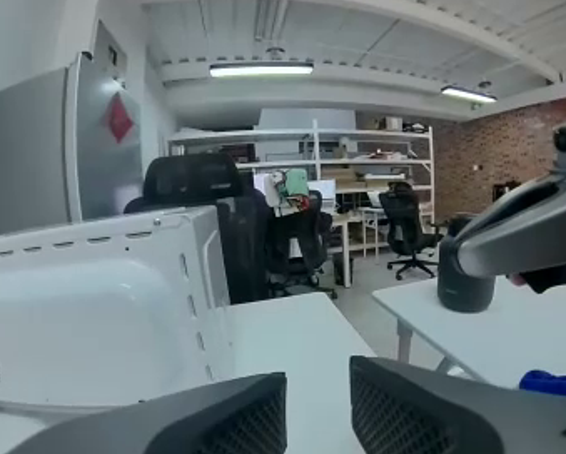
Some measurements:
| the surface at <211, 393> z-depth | 7 centimetres. |
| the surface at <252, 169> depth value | 312 centimetres. |
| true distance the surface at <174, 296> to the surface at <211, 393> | 20 centimetres. |
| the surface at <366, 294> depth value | 233 centimetres. |
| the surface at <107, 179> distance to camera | 78 centimetres. |
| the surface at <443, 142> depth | 485 centimetres. |
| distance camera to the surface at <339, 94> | 363 centimetres. |
